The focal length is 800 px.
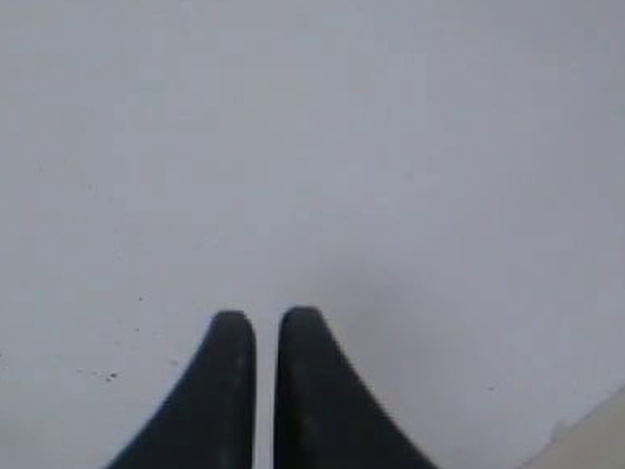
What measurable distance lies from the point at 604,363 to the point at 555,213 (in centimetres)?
13.6

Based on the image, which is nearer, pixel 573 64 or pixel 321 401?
pixel 321 401

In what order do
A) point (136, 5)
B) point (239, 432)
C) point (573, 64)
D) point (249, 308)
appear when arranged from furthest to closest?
point (249, 308), point (136, 5), point (573, 64), point (239, 432)

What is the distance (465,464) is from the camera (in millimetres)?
757

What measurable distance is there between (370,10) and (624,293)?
0.298 meters

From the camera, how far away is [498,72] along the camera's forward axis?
609 mm

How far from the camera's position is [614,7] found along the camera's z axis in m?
0.573

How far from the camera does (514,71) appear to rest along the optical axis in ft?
1.989

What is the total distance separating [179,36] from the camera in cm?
65.3

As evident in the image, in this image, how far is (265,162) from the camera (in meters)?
0.684

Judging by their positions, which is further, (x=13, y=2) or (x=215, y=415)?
(x=13, y=2)

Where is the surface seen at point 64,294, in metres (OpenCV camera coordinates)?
(-0.245, 0.060, 0.795)

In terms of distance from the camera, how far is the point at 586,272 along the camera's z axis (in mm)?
658

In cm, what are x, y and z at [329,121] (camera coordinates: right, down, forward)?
(1.4, -9.2, 65.5)

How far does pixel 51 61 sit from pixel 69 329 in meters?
0.276

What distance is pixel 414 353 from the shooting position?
2.378 feet

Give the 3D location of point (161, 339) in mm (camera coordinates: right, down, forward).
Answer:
(-147, 101, 788)

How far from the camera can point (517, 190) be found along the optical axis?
0.644 metres

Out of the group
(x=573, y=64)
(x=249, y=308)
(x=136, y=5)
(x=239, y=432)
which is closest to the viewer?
(x=239, y=432)

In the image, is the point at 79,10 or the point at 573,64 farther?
the point at 79,10

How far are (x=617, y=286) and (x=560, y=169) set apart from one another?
4.19 inches

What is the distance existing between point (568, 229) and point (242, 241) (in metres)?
0.272

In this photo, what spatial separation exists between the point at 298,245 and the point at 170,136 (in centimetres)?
14.7
